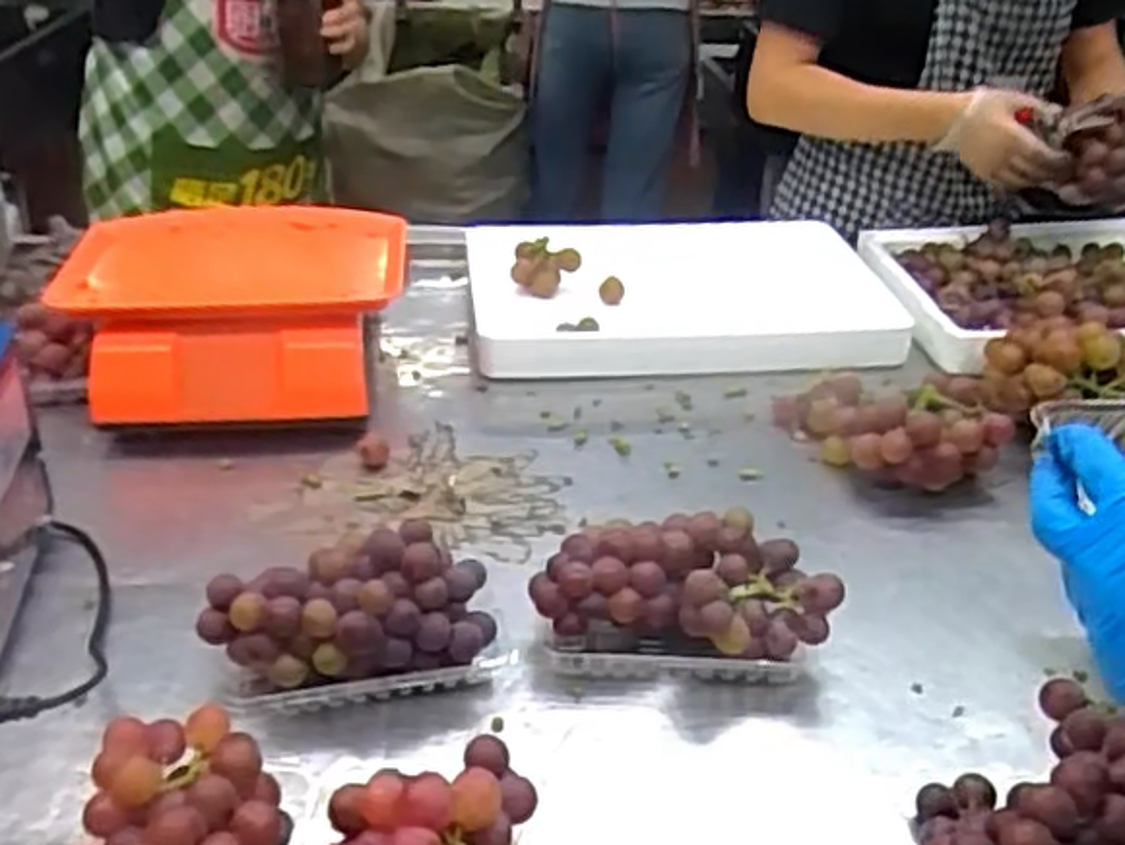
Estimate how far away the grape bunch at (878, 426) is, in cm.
100.1
